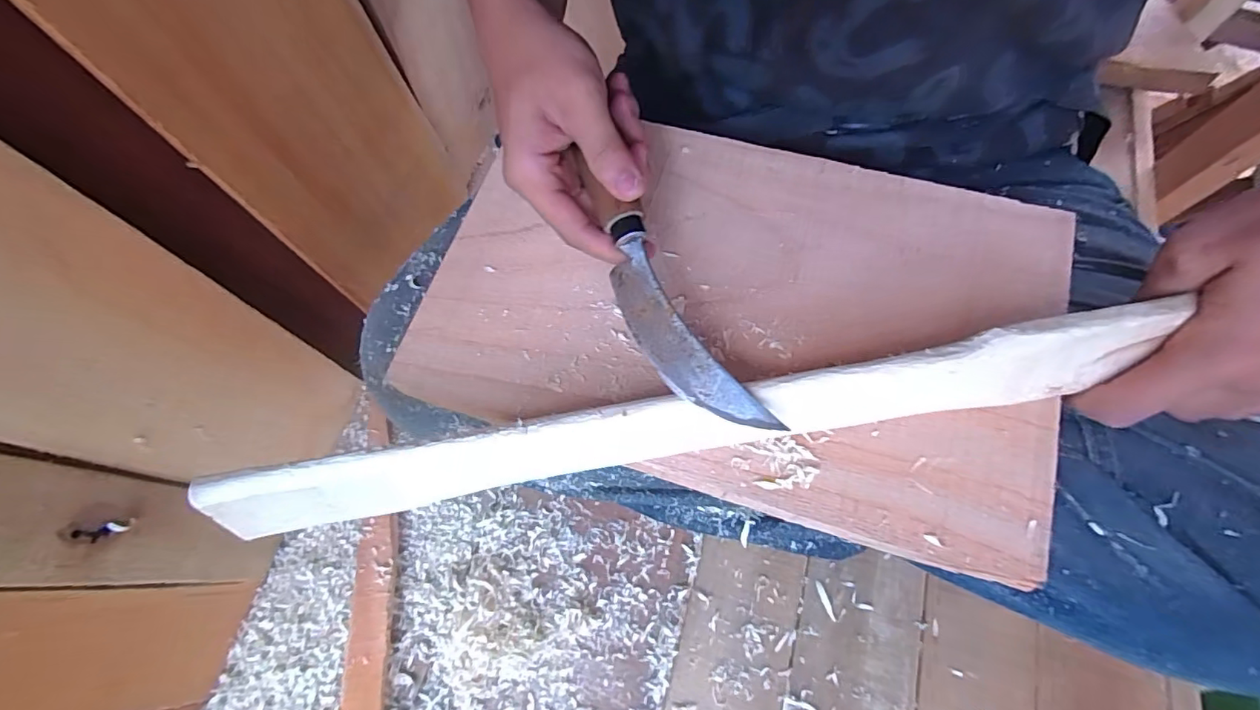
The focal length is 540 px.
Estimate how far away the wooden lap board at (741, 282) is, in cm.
29.0
